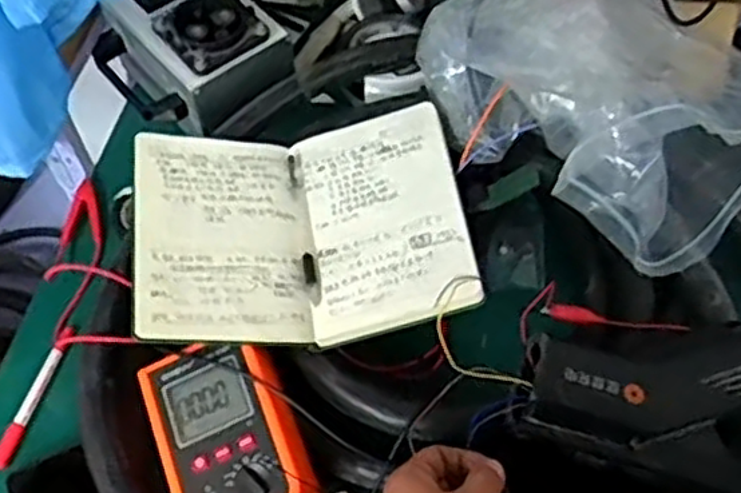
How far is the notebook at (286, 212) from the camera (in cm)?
72.7
